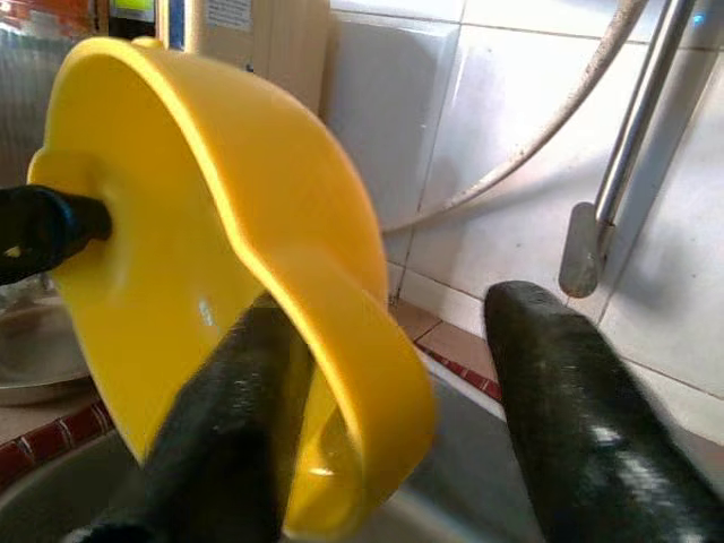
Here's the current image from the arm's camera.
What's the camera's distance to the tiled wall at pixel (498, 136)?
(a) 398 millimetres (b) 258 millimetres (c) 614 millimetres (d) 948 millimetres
a
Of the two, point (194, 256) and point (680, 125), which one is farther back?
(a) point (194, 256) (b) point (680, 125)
b
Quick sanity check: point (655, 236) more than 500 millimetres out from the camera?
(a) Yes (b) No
b
